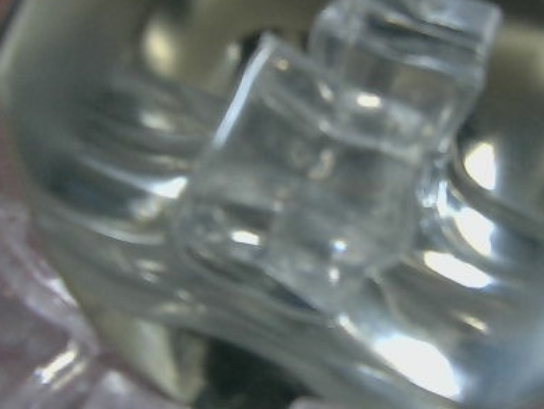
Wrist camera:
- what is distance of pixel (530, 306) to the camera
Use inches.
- About 4.9in from the camera.
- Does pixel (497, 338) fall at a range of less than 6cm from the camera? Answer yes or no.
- no
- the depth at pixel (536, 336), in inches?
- That's 4.7in.
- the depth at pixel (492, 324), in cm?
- 12.3cm, roughly.
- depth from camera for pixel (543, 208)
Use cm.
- About 13.5cm from the camera.
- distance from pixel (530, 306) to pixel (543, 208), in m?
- Straight line: 0.024m.
